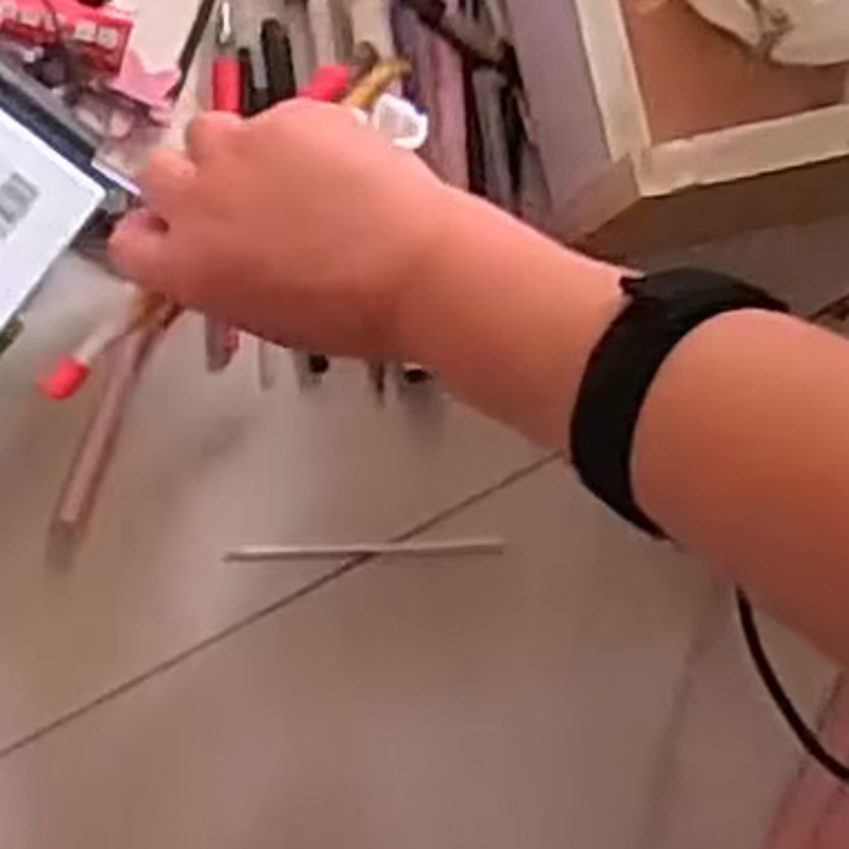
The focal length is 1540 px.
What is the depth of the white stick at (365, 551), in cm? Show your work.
Endpoints: (225, 557), (505, 546)
Real size ≈ 11.4 cm
Apparent size = √((505 - 225)² + (557 - 546)²) = 280 px
Depth = focal length · real size / apparent size = 1540 · 11.4 / 280 = 62.7 cm
